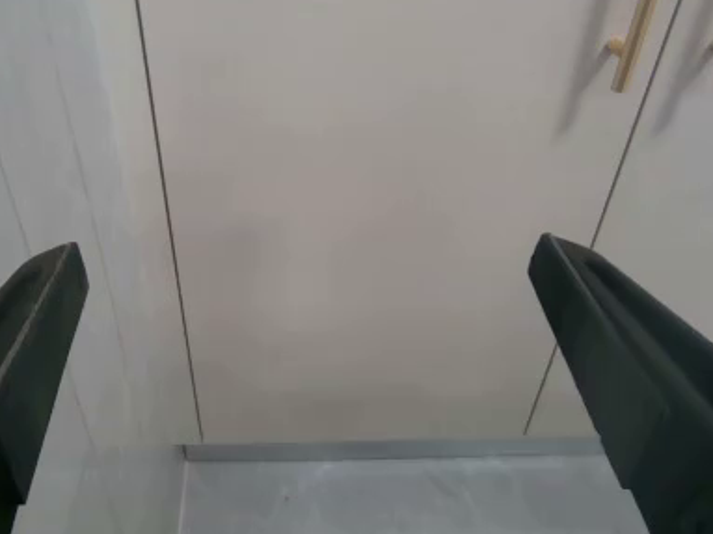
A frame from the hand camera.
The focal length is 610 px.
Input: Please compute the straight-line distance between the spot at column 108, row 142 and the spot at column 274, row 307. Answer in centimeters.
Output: 28.2
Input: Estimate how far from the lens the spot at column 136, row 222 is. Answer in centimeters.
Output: 62.2
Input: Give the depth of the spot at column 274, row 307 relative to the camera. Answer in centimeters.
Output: 73.1
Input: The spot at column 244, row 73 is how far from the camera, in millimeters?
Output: 553
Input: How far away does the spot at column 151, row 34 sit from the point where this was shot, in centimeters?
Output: 51.7
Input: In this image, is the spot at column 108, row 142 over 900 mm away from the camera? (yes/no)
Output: no
